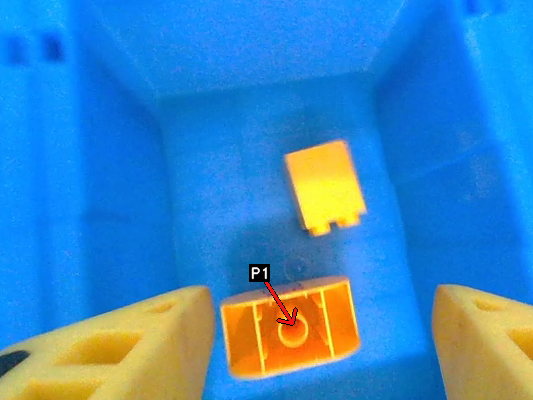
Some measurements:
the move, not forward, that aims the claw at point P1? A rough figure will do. Left by 1cm and down by 8cm
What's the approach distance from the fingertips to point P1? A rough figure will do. 6cm
